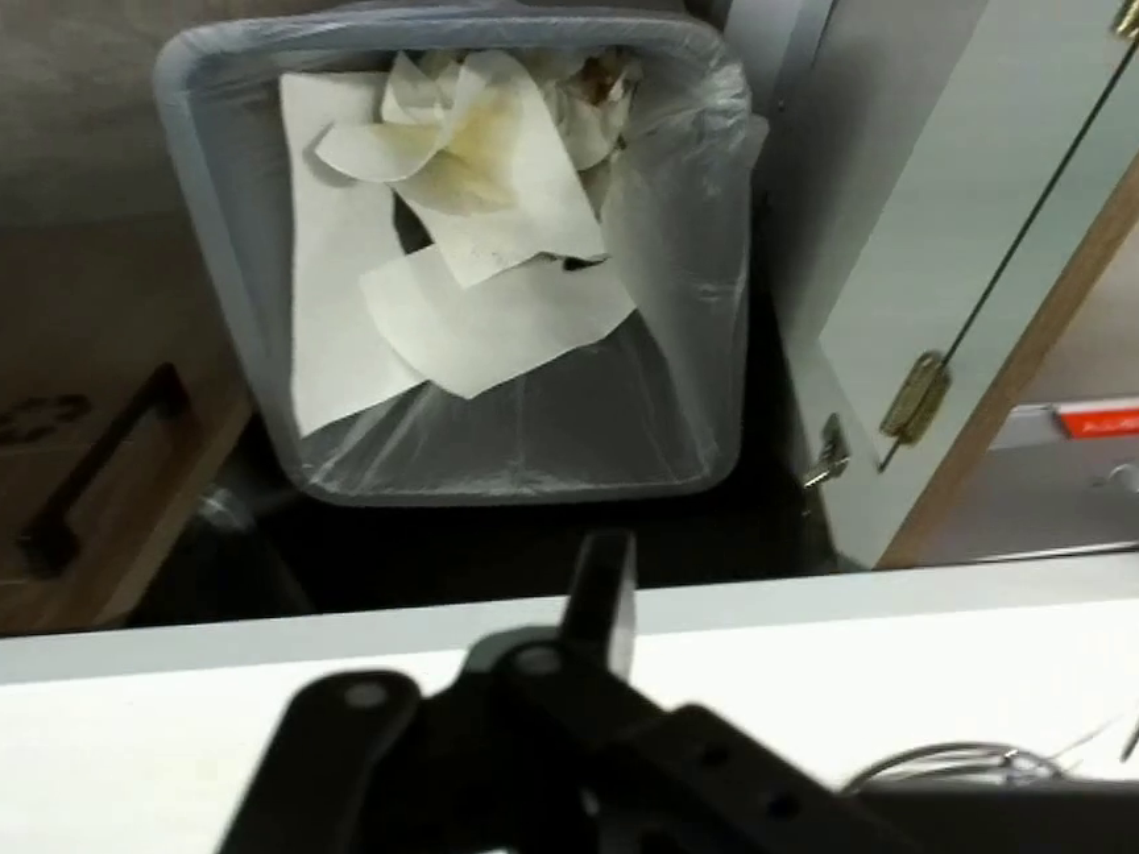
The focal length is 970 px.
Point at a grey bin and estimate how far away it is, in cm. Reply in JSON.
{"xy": [612, 426], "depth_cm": 86.7}
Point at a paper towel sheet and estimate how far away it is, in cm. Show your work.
Position in the image: (353, 373)
Edges: (319, 75), (361, 409)
Apparent span = √((361 - 319)² + (409 - 75)²) = 337 px
Real span ≈ 26.8 cm
Distance = focal length × real span / apparent span = 970 × 26.8 / 337 = 77.1 cm
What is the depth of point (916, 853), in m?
0.08
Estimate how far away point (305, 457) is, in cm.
80.8
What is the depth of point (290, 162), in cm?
73.9
